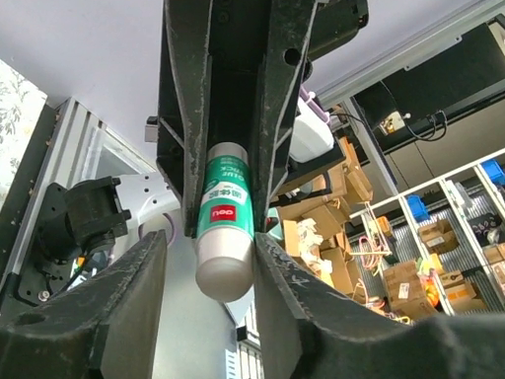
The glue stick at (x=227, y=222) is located 0.015 m from the end effector's fingertips.
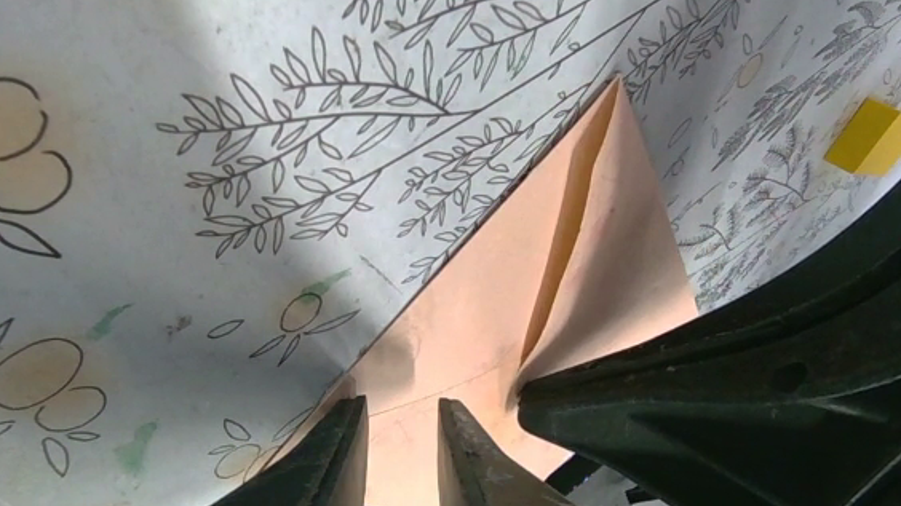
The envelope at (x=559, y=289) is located 0.057 m from the end effector's fingertips.
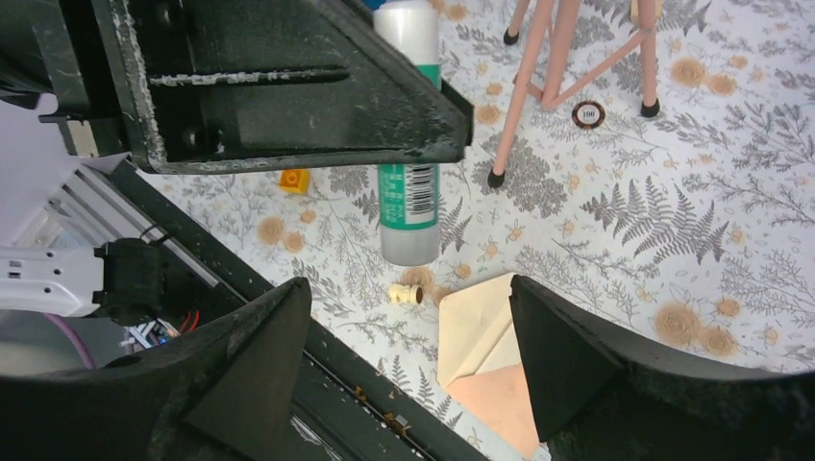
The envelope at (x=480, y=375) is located 0.354 m from the end effector's fingertips.
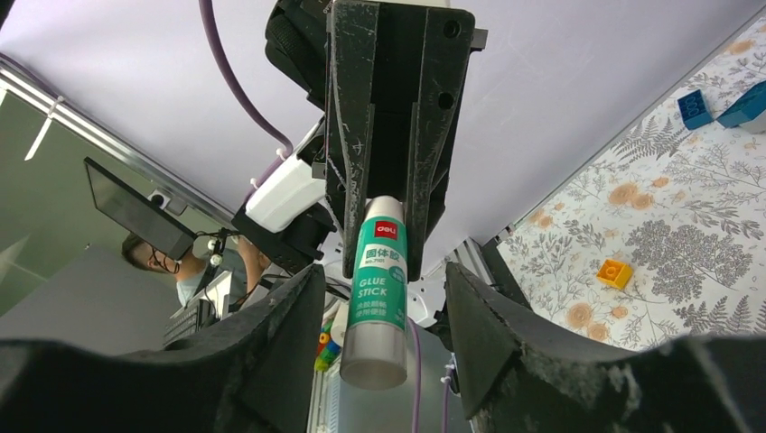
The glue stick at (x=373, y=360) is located 0.046 m from the end effector's fingertips.
